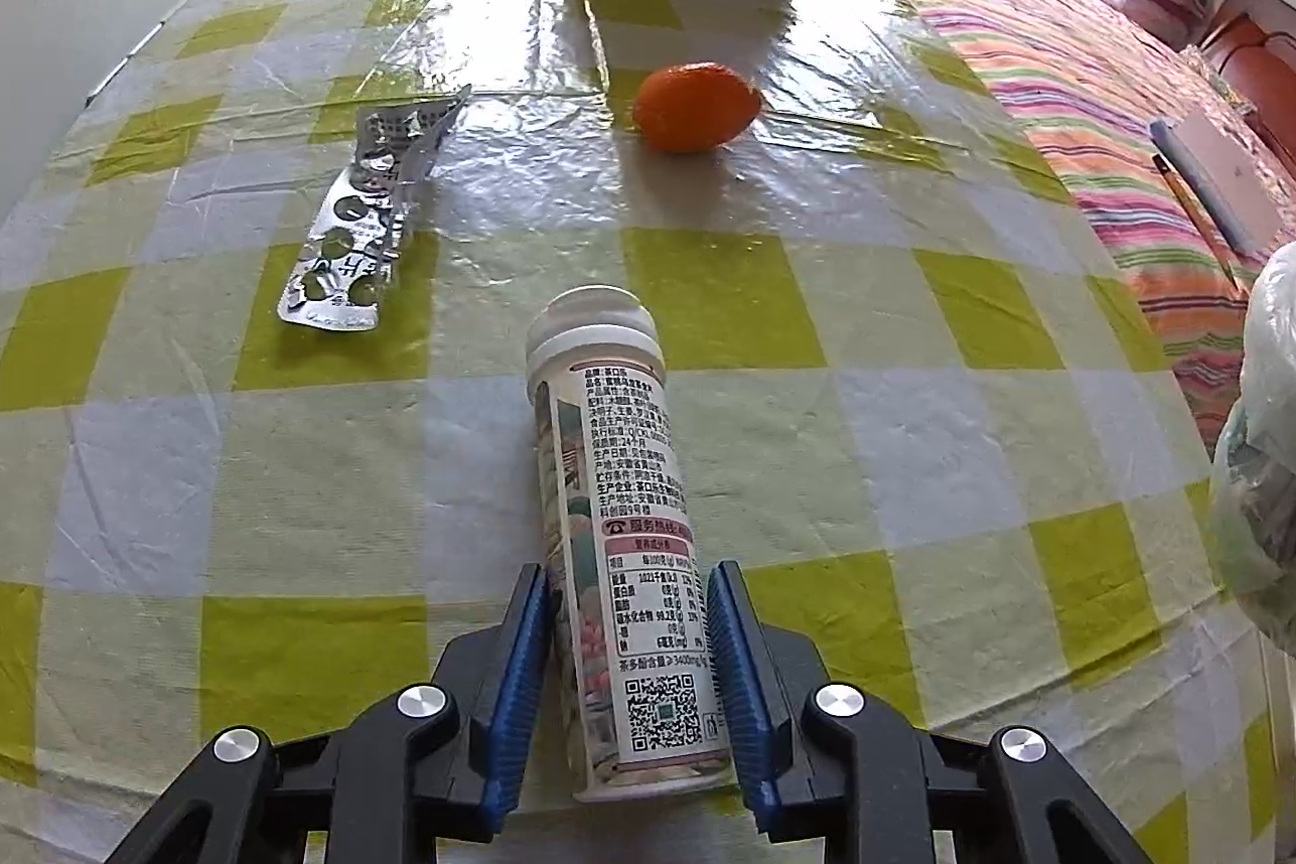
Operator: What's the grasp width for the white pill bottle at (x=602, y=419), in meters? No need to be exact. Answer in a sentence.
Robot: The real width of the white pill bottle at (x=602, y=419) is roughly 0.03 m.
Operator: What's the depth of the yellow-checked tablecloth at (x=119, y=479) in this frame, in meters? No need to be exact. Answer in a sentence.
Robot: The range from the camera to the yellow-checked tablecloth at (x=119, y=479) is 0.13 m.
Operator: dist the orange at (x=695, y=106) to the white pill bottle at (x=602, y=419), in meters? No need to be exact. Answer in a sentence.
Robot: Measured point to point, the orange at (x=695, y=106) and the white pill bottle at (x=602, y=419) are 0.14 m apart.
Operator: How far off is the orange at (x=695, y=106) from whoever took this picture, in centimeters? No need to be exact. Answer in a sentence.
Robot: The orange at (x=695, y=106) appears at a camera distance of 20 cm.
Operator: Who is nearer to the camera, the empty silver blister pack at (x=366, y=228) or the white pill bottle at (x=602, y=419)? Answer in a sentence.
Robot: Between the empty silver blister pack at (x=366, y=228) and the white pill bottle at (x=602, y=419), the one closer to the camera is the white pill bottle.
